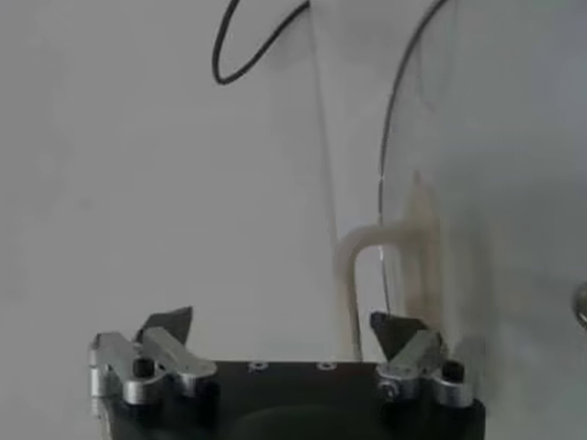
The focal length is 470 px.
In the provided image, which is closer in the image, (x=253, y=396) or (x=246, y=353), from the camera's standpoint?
(x=253, y=396)

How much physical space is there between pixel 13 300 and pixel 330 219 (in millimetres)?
373

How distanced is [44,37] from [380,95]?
1.312 feet

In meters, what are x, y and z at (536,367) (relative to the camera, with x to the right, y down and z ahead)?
(0.099, 0.060, 0.200)

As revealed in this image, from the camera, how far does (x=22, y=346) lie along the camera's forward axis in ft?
1.679

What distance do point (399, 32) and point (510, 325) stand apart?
18.7 centimetres

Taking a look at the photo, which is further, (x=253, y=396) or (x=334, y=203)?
(x=334, y=203)

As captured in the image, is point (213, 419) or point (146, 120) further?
point (146, 120)

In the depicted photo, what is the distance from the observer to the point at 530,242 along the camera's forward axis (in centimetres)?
19.3

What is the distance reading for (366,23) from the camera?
35.9 centimetres

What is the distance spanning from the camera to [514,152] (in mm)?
195

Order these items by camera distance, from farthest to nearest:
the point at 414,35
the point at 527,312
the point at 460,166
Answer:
the point at 414,35, the point at 460,166, the point at 527,312

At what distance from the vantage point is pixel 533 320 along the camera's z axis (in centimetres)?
19.8

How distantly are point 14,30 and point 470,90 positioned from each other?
514 mm

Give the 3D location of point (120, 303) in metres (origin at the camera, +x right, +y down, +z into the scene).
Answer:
(-0.197, 0.095, 0.524)

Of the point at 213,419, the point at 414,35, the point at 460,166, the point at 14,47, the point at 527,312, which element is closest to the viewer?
the point at 213,419

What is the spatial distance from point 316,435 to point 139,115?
0.469 meters

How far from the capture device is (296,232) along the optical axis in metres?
0.545

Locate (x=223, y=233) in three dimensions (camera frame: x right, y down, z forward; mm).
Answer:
(-81, 15, 536)

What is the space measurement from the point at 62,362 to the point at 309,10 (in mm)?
492

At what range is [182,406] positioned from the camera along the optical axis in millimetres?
145

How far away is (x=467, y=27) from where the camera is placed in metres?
0.215

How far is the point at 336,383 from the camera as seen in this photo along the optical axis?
15.9 centimetres
